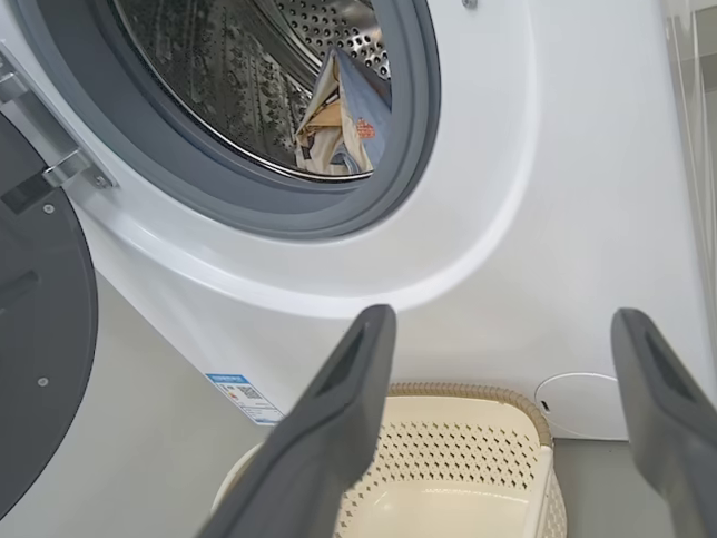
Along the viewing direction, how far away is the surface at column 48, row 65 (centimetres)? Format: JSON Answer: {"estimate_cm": 43.5}
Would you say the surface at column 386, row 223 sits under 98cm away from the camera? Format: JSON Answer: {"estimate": true}
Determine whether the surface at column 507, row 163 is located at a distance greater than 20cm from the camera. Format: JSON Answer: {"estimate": true}
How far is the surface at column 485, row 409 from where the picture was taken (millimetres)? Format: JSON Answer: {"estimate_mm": 443}
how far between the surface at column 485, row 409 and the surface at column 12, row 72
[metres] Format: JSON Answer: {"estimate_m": 0.442}
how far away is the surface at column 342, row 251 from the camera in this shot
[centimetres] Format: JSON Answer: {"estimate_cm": 44.9}
